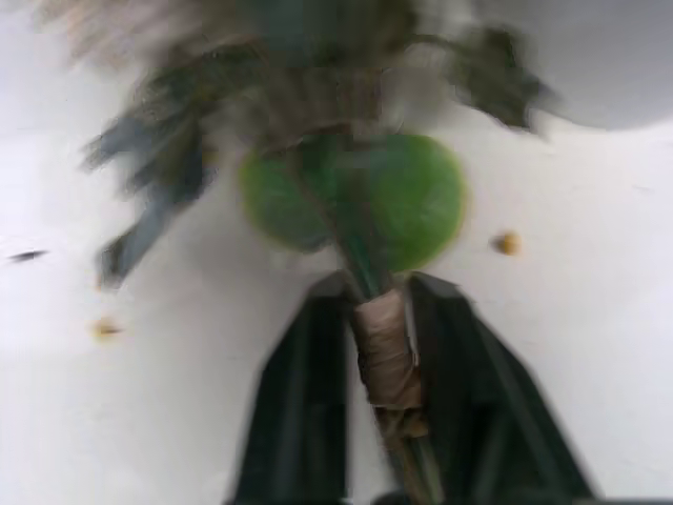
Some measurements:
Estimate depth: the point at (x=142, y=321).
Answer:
11.0 cm.
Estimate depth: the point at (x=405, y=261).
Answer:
10.0 cm.
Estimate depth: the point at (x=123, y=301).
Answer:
11.1 cm.
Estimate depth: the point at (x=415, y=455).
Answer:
8.3 cm.
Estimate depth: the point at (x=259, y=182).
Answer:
10.8 cm.
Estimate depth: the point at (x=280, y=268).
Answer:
11.2 cm.
